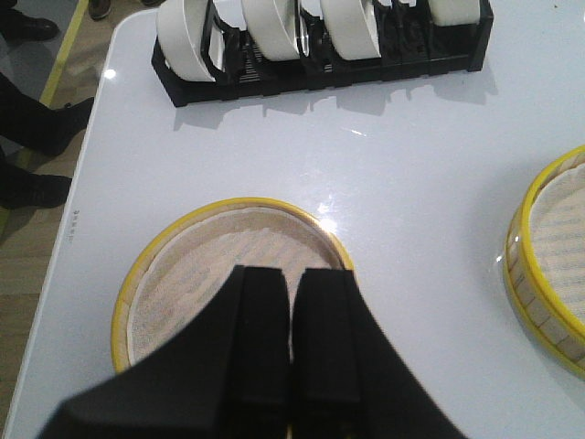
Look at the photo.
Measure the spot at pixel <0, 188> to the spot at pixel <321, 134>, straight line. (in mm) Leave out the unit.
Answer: 1295
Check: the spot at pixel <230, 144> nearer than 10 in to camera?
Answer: Nope
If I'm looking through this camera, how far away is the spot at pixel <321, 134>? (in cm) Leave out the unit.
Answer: 54.8
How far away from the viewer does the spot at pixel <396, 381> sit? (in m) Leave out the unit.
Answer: 0.075
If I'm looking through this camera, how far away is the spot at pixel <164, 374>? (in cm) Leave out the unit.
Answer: 7.0
